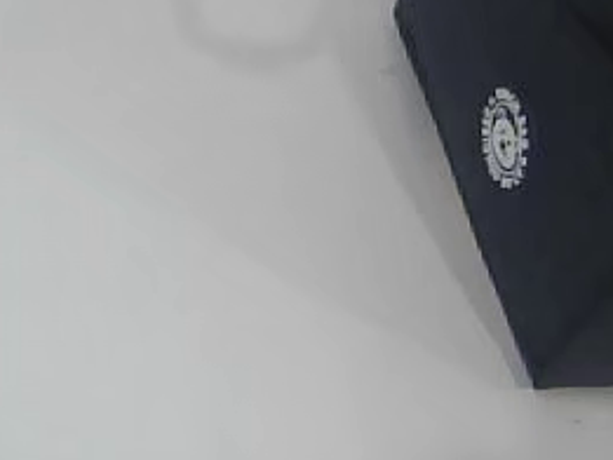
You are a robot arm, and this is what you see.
point [381, 193] depth from viewpoint: 49.7 centimeters
deeper of point [149, 1] and point [236, 221]: Point [149, 1]
sensor-to-point [275, 444] distance: 42.2 centimeters
point [585, 210] camera depth: 40.1 centimeters
distance camera to point [156, 456]: 41.6 centimeters
point [515, 296] z distance from camera: 44.9 centimeters
